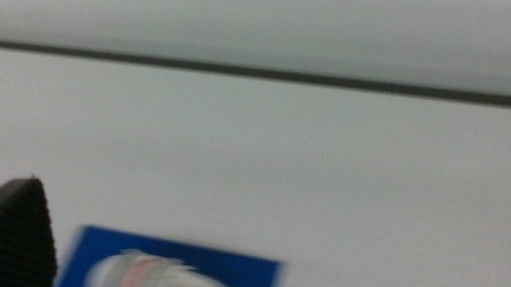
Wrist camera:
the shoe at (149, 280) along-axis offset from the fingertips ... 12.4 in.
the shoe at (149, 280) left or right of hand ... Left.
